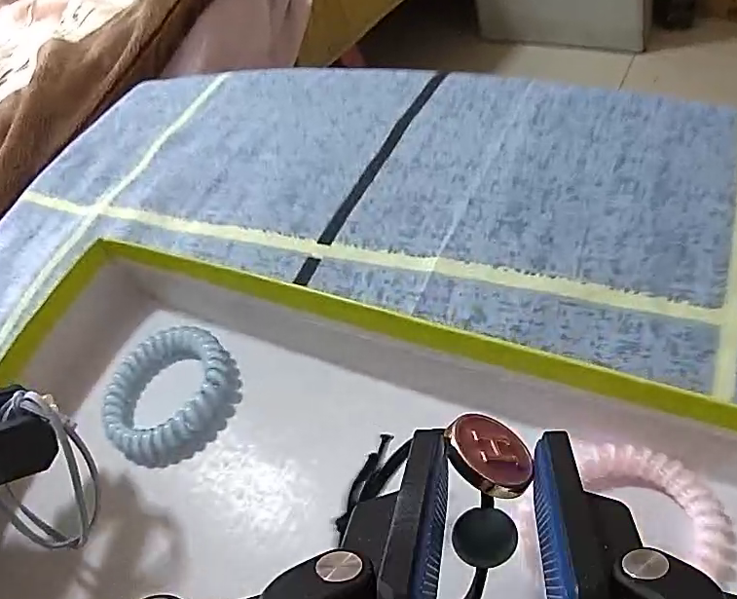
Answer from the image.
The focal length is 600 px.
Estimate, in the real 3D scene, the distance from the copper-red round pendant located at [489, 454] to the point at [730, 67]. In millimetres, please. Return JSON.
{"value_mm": 1300}
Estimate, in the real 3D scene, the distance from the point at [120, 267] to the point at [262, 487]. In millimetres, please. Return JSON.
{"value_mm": 122}
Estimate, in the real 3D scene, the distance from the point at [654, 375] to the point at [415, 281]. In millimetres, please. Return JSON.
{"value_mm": 90}
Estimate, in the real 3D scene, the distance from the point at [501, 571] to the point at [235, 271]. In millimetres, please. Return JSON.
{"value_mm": 124}
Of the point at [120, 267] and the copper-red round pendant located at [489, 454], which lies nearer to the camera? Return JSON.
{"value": "copper-red round pendant located at [489, 454]"}
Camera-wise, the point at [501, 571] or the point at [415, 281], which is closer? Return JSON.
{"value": "point at [501, 571]"}
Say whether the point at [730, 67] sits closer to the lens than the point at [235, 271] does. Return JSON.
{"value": false}
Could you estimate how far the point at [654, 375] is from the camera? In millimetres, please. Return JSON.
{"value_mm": 166}
